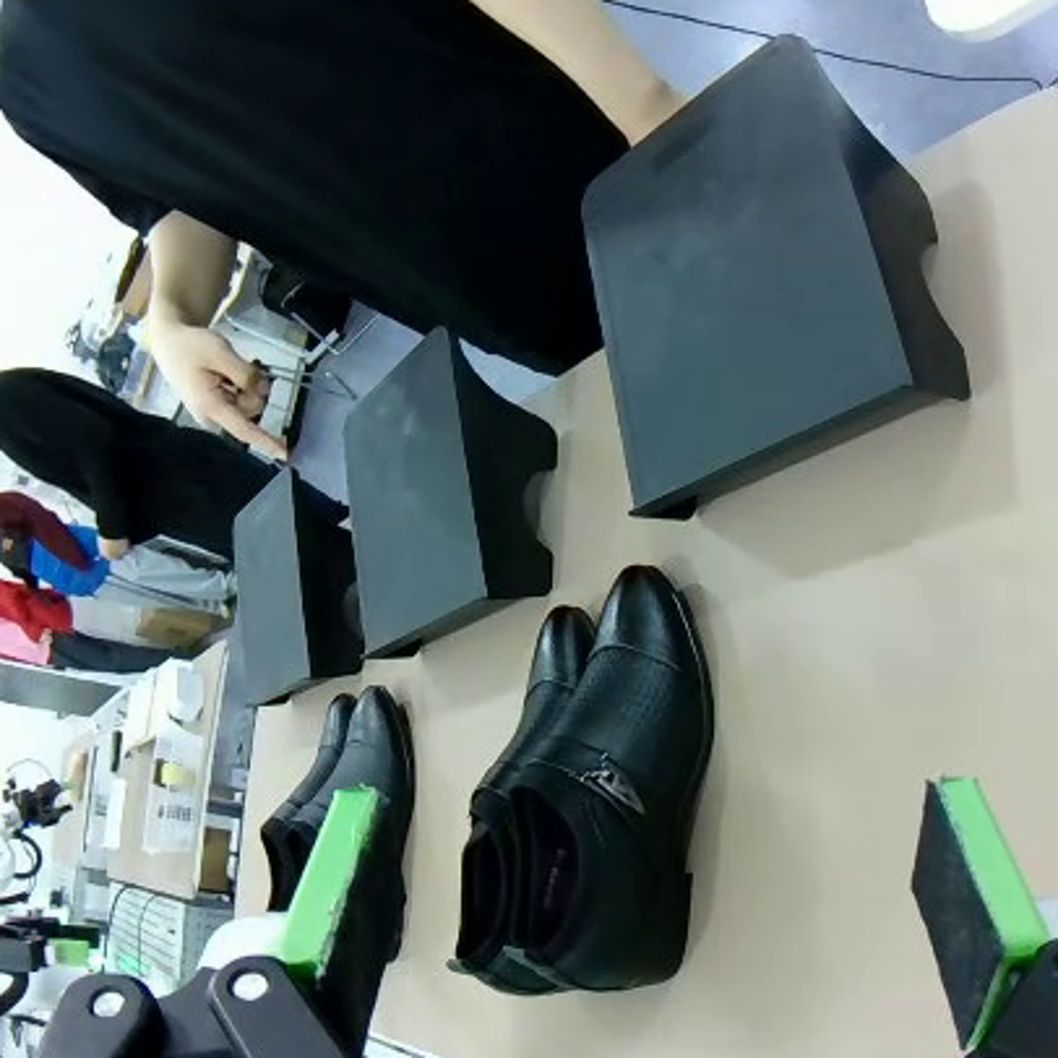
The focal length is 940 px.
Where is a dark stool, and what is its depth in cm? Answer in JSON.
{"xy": [444, 454], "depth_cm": 77.1}
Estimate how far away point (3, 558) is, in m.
3.944
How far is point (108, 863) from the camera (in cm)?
241.2
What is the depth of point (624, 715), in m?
0.569
